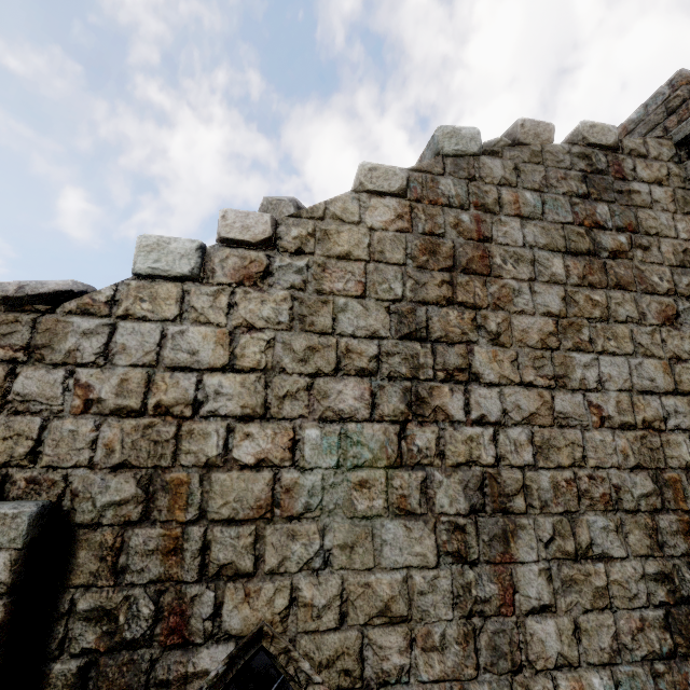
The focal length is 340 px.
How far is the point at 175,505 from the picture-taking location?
3.17m

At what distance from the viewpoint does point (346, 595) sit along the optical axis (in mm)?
3281

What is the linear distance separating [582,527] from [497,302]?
2751mm

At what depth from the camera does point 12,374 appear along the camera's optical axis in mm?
3154

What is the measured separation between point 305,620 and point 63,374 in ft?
10.5

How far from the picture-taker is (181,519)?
315cm

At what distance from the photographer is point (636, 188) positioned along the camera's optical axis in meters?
5.36

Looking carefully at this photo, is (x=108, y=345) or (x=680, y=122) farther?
(x=680, y=122)

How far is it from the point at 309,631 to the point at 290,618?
21 centimetres

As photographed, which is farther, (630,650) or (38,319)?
(630,650)

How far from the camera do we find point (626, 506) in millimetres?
4039

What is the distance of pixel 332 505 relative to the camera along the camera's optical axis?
11.3 ft

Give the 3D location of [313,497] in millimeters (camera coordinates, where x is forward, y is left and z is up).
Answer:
(3430, 316, -1517)

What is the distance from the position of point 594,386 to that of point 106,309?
5709mm

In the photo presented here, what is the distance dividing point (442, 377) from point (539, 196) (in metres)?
3.17

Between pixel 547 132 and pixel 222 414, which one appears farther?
pixel 547 132

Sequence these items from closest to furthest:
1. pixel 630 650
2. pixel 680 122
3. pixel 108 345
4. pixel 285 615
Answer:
pixel 285 615
pixel 108 345
pixel 630 650
pixel 680 122

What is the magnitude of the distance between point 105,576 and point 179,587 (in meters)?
0.62

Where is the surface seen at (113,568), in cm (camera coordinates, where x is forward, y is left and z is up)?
(296, 198, -192)

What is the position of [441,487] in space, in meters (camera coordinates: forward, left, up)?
(3.72, -1.04, -1.54)

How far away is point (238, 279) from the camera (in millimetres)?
3812

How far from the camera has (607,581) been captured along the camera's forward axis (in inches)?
148

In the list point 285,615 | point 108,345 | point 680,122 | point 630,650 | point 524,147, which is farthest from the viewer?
point 680,122
